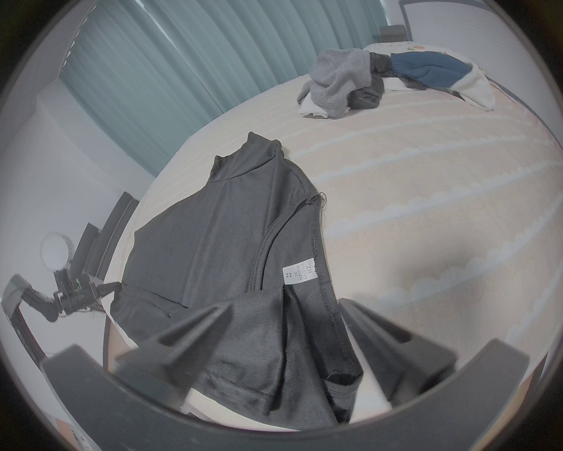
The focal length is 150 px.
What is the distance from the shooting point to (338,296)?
0.380 feet

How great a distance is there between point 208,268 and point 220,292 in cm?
4.3

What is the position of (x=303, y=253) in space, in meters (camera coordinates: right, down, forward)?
(0.022, 0.027, 0.145)

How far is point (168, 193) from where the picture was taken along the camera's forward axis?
1.531 ft

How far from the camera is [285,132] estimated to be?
30.4 cm

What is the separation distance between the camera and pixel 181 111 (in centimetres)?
117.3

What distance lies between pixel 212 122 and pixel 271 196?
1.241m

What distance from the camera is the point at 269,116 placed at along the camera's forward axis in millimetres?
416

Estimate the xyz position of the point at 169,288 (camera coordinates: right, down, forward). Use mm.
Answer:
(-179, 101, 199)

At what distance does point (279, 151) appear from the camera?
236 mm

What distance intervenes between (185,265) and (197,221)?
0.084 m

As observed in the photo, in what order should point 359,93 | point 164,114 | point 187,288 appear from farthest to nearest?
1. point 164,114
2. point 359,93
3. point 187,288

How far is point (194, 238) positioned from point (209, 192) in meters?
0.105

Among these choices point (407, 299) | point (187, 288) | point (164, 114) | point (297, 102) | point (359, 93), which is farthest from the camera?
point (164, 114)

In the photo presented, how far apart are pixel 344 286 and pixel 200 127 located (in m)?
1.911

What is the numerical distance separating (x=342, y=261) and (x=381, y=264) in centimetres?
3.4

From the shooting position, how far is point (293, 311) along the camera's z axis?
122mm

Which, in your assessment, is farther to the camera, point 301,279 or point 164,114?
point 164,114

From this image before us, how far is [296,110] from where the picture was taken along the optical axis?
360 mm

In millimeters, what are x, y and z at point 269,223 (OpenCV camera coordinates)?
(-14, -2, 180)

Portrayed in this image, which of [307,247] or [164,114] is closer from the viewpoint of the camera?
[307,247]

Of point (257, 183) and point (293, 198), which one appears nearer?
point (293, 198)

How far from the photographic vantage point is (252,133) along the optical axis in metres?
0.327
